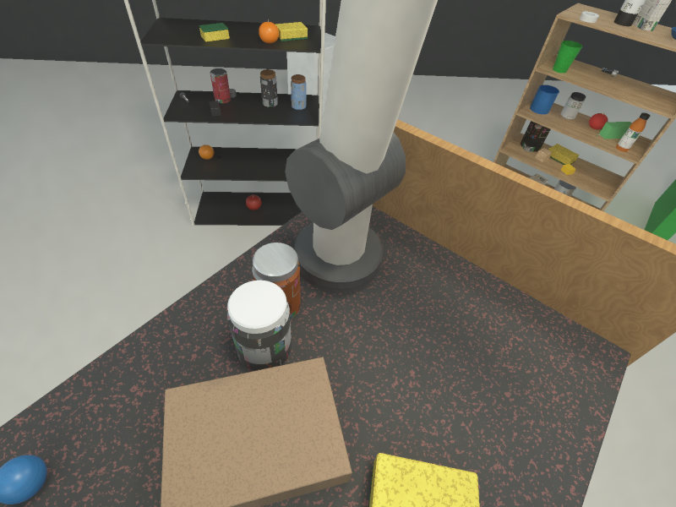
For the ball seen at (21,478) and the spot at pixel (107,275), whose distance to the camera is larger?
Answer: spot at pixel (107,275)
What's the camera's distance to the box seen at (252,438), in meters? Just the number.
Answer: 0.404
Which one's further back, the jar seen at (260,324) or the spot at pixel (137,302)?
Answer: spot at pixel (137,302)
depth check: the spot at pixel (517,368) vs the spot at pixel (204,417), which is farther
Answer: spot at pixel (517,368)
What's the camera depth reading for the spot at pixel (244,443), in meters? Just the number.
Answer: 0.401
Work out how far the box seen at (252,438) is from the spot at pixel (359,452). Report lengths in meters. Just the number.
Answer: 0.125
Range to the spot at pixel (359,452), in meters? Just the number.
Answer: 0.440
